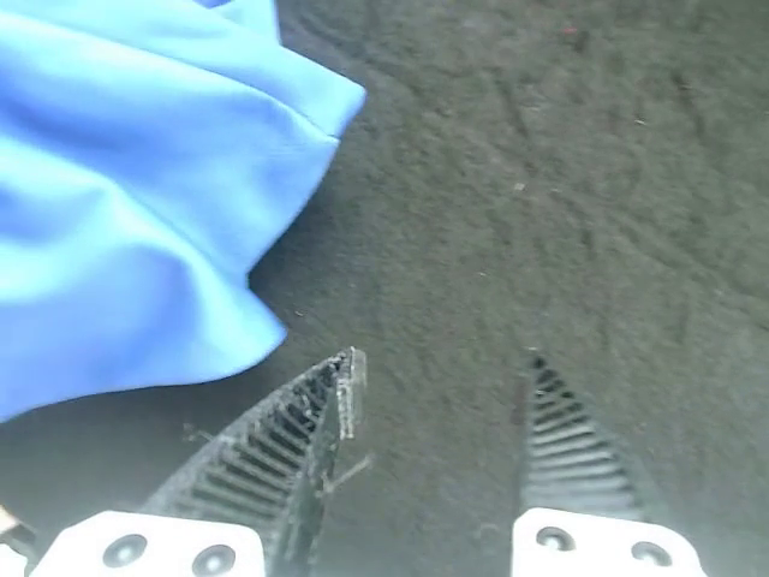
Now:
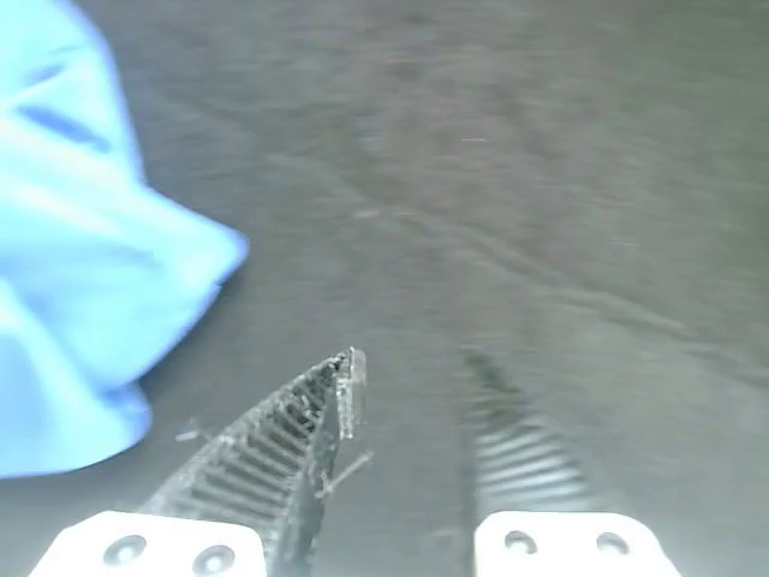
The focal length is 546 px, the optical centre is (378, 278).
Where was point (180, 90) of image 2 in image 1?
[339, 38]
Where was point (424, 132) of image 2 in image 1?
[587, 108]
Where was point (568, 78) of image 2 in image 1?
[745, 70]
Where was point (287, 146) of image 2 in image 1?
[442, 106]
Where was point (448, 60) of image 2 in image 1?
[622, 36]
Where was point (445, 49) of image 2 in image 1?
[619, 25]
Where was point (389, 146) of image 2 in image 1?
[549, 118]
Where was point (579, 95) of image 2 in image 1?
[754, 89]
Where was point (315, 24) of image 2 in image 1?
out of view
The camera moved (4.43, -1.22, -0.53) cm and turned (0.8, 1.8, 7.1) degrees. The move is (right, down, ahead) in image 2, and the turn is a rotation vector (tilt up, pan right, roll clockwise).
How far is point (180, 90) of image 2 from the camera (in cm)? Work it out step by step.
Match in image 1: (339, 38)
Lens distortion: small
Without the rotation = (339, 38) rotated by (-0.8, -1.8, -7.1) degrees = (293, 54)
Parallax in x = 293 − 180 = 113 px
Pixels from centre = 293 − 378 = -85 px
Depth = (focal length × move right − pixels from centre × move ahead) ÷ parallax = (546 × 4.43 − (-85) × (-0.53)) ÷ 113 = (2418.78 − 45.05) ÷ 113 = 2373.73 ÷ 113 = 21.0 cm
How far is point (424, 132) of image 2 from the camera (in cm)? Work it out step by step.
Match in image 1: (587, 108)
Lens distortion: small
Without the rotation = (587, 108) rotated by (-0.8, -1.8, -7.1) degrees = (545, 95)
Parallax in x = 545 − 424 = 121 px
Pixels from centre = 545 − 378 = 167 px
Depth = (focal length × move right − pixels from centre × move ahead) ÷ parallax = (546 × 4.43 − 167 × (-0.53)) ÷ 121 = (2418.78 − (-88.51)) ÷ 121 = 2507.29 ÷ 121 = 20.7 cm
